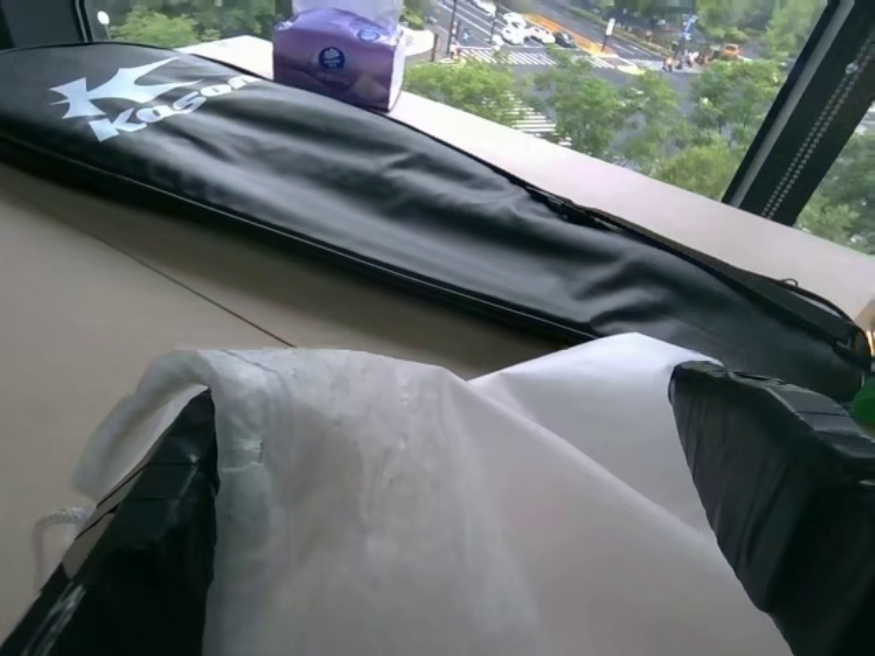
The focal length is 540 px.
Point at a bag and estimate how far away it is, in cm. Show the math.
Pixel: (779, 458)
Edges: (773, 380), (773, 617)
Size in pixels = 617 - 380 = 237 px
Actual size ~ 3.2 cm
Distance = focal length * actual size / size in pixels = 540 * 3.2 / 237 = 7.3 cm
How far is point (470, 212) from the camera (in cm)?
28.9
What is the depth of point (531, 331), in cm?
24.7
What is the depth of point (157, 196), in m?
0.270
